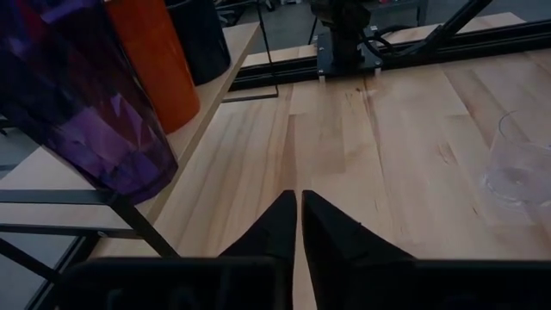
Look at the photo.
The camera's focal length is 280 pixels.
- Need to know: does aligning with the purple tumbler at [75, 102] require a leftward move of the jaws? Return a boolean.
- true
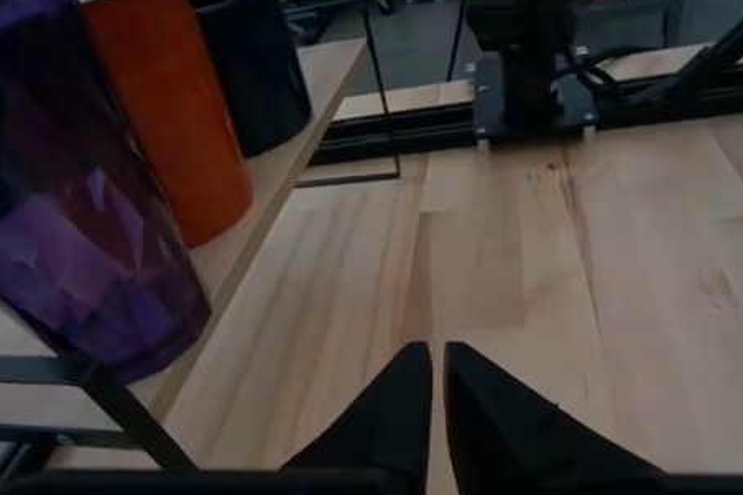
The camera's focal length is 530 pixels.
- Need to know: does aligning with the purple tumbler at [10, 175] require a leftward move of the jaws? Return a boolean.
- true
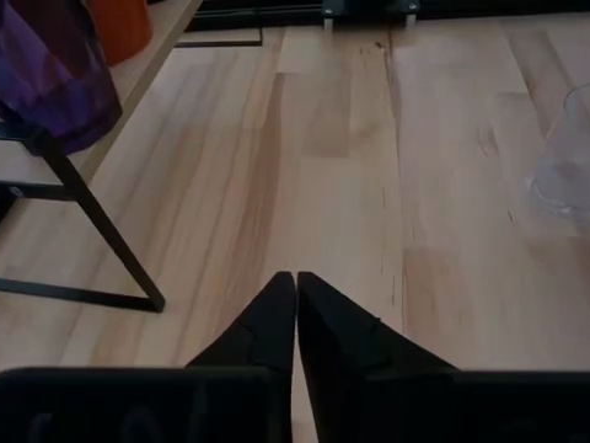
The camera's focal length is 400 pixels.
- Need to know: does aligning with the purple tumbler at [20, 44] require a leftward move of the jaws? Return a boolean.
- true
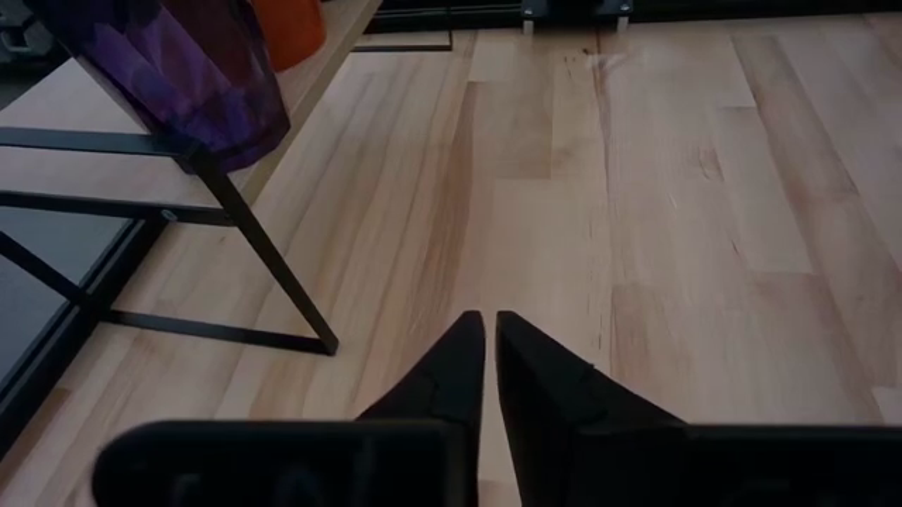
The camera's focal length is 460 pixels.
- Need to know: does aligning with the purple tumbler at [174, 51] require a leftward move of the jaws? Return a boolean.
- true
